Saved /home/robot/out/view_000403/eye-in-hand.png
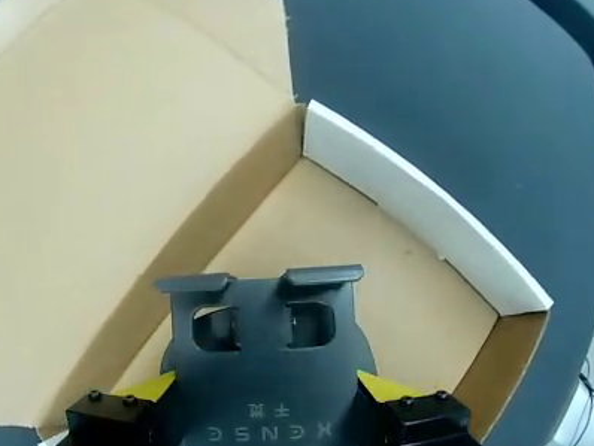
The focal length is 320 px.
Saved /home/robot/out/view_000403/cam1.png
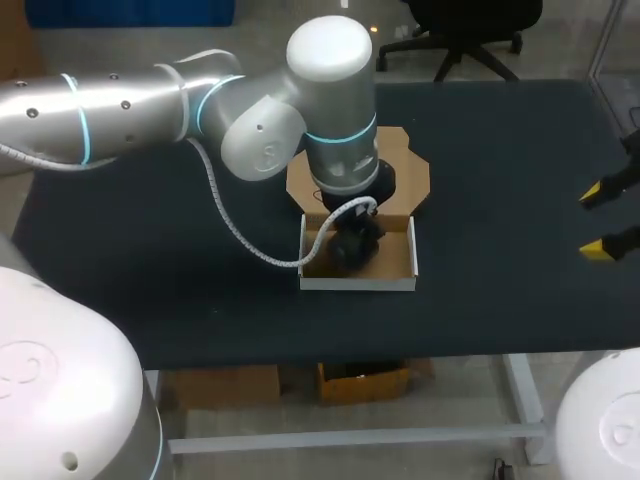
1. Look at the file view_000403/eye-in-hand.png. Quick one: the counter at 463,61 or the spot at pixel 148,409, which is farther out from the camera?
the counter at 463,61
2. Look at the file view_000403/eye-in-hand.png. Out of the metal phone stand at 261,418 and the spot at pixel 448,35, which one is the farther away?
the spot at pixel 448,35
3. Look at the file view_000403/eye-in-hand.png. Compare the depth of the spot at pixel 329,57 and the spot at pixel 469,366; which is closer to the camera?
the spot at pixel 469,366
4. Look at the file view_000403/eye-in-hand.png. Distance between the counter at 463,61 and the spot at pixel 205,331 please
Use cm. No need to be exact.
26cm
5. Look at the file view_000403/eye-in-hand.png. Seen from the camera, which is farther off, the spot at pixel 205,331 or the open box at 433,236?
the open box at 433,236
